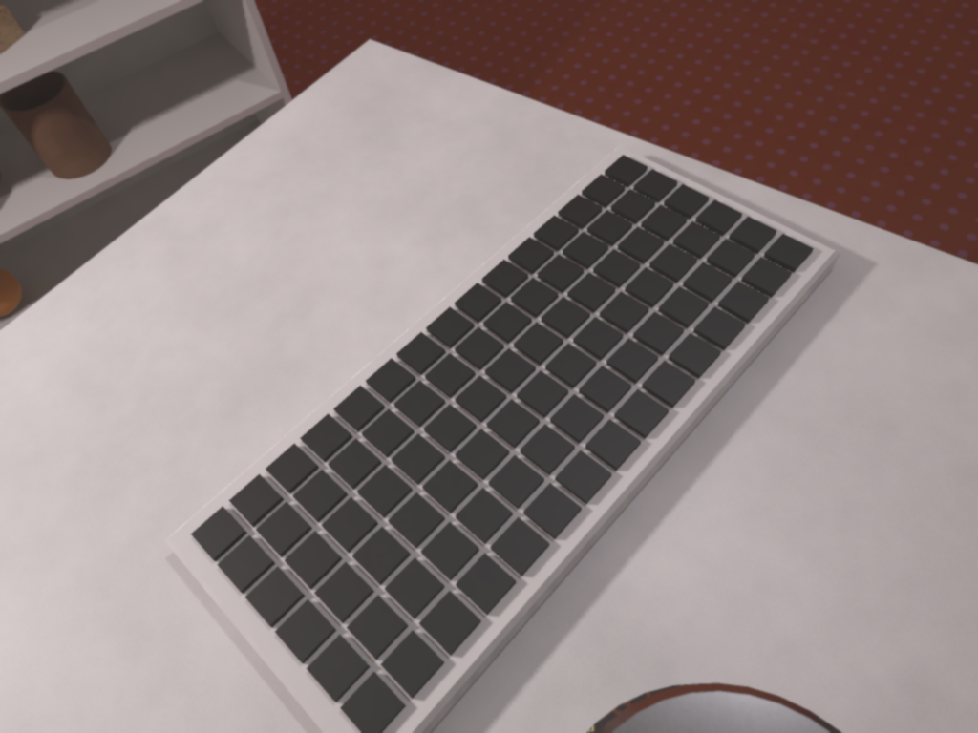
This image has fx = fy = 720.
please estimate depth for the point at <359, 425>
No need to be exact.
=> 31 cm
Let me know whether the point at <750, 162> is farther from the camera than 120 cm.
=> yes
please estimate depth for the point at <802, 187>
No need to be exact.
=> 149 cm
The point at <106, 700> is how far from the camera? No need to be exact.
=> 28 cm
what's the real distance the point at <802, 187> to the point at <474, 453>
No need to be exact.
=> 142 cm
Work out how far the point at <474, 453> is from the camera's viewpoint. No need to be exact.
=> 30 cm
